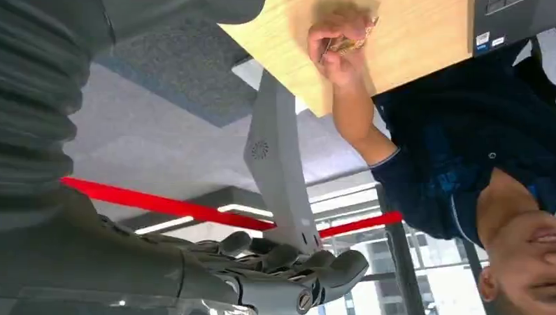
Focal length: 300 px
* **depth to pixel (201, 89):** 1.75 meters.
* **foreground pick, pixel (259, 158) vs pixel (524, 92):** Pixel (524, 92).
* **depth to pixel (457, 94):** 0.71 meters.
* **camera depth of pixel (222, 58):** 1.53 meters.
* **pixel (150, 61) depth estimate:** 1.51 meters.
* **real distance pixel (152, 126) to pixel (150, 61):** 0.72 meters.
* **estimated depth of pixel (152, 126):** 2.13 meters.
